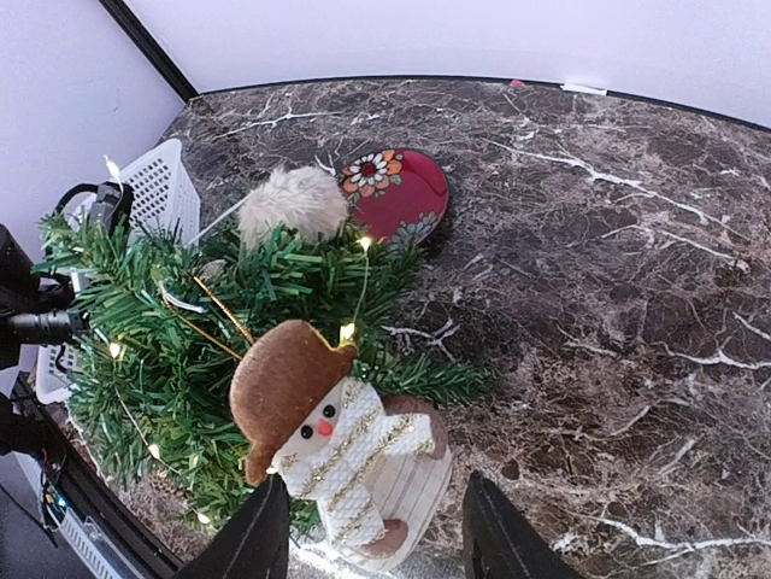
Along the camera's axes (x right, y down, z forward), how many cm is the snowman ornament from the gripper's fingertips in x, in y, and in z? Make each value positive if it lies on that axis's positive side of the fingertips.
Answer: -2.0, -0.3, 4.6
